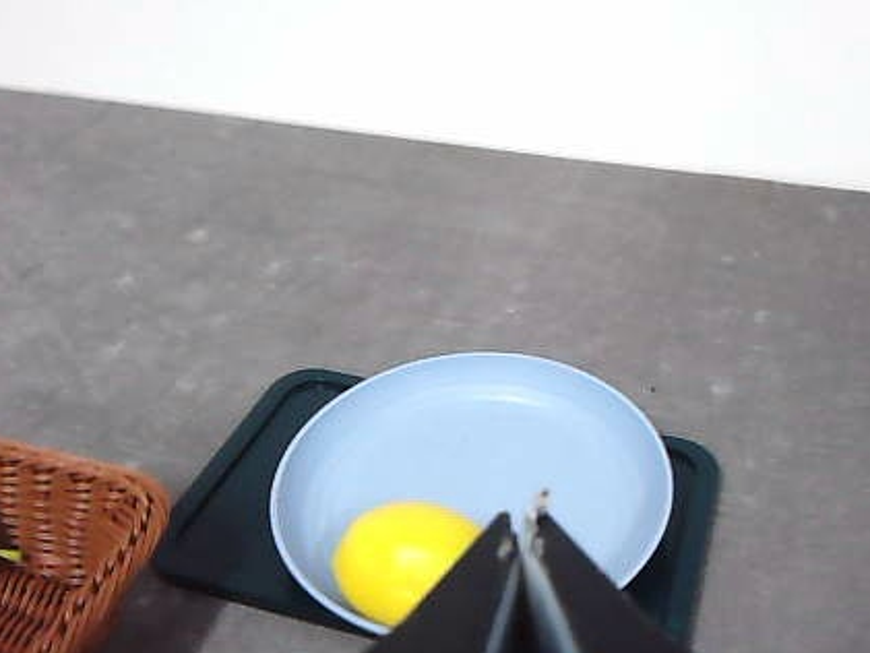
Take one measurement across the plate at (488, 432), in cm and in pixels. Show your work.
True span ≈ 19.7 cm
Edge pixels: (272, 520), (661, 446)
Span in pixels = √((661 - 272)² + (520 - 446)²) = 396 px
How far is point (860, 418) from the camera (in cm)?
54.7
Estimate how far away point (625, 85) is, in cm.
77.0
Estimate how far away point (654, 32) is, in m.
0.739
